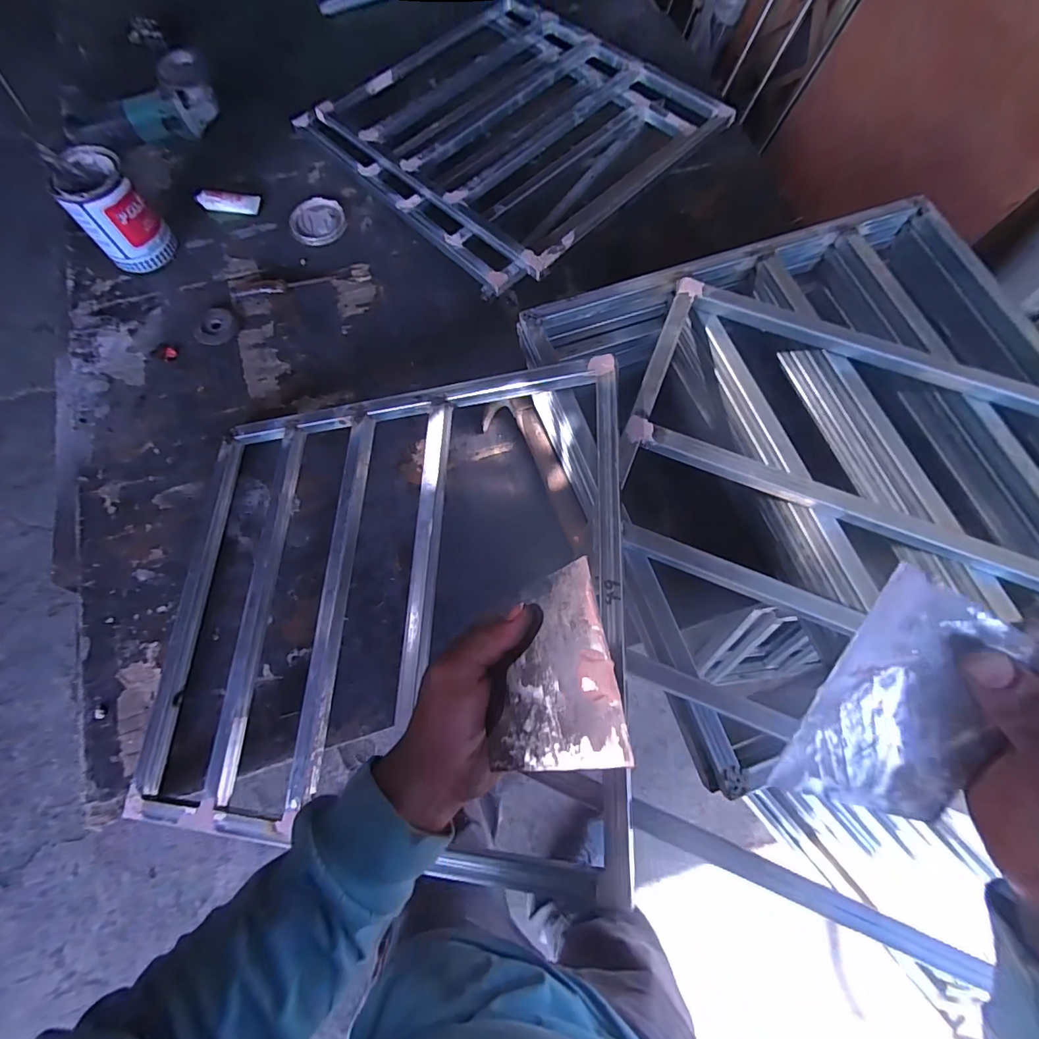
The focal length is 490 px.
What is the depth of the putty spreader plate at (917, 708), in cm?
22.9
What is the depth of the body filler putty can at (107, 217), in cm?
74.8
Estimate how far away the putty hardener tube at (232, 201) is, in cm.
82.9
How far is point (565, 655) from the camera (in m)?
0.299
